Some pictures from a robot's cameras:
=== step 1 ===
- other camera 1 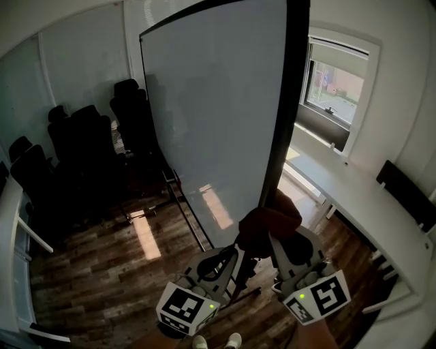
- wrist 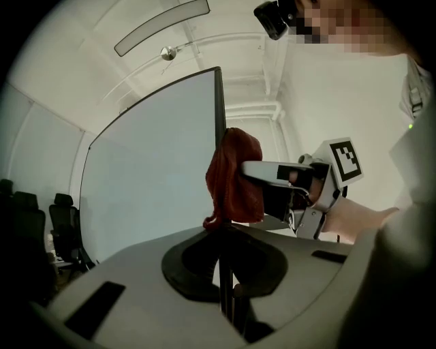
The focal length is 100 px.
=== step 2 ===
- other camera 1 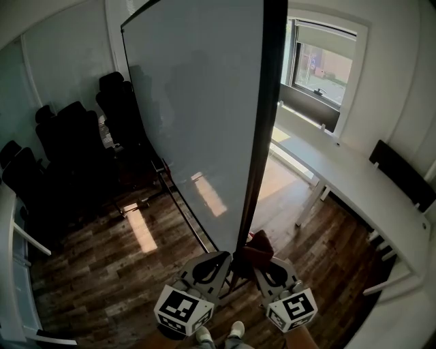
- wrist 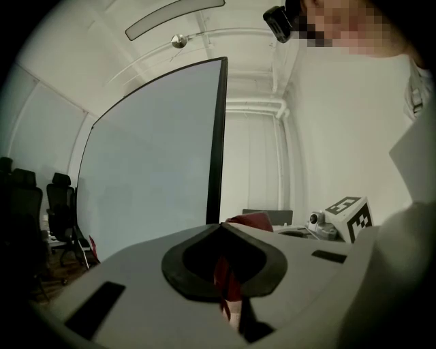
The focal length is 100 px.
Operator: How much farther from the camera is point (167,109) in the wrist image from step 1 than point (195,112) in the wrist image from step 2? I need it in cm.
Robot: 3.4 cm
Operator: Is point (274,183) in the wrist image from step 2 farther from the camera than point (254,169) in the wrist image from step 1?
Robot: yes
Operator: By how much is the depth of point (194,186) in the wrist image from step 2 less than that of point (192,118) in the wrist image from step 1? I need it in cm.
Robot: 3.0 cm
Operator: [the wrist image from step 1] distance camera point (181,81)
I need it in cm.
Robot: 27.3 cm
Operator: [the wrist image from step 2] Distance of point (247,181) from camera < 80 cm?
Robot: no
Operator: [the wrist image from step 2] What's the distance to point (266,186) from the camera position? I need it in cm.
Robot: 167.1 cm
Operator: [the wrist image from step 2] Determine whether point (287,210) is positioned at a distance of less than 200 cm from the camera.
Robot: yes
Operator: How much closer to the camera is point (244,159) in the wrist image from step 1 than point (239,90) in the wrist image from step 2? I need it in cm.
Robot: 181.1 cm
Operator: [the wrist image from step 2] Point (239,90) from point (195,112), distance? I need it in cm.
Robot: 254.2 cm
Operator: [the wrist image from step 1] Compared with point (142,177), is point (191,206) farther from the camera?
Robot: no
